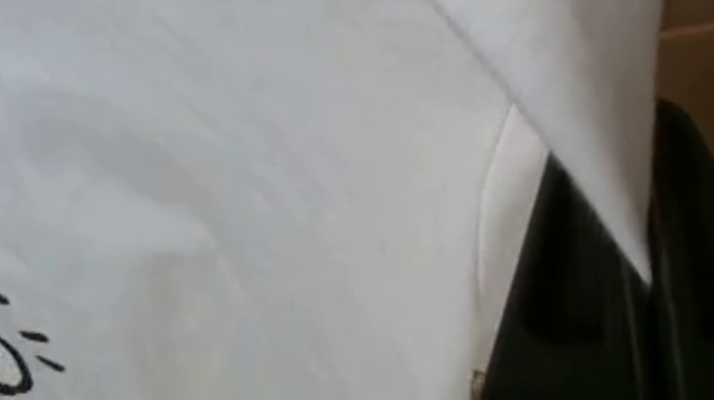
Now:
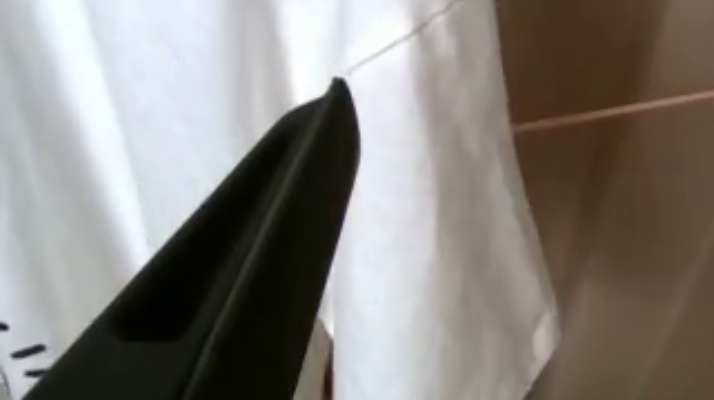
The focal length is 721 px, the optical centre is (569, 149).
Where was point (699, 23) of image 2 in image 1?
out of view
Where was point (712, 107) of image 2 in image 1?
out of view
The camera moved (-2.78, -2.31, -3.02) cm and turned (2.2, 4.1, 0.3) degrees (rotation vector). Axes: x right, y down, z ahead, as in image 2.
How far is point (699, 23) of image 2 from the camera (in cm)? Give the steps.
In image 1: out of view, so can't triangulate
Estimated depth ~ 63.3 cm
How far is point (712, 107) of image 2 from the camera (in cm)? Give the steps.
In image 1: out of view, so can't triangulate
Estimated depth ~ 67.4 cm
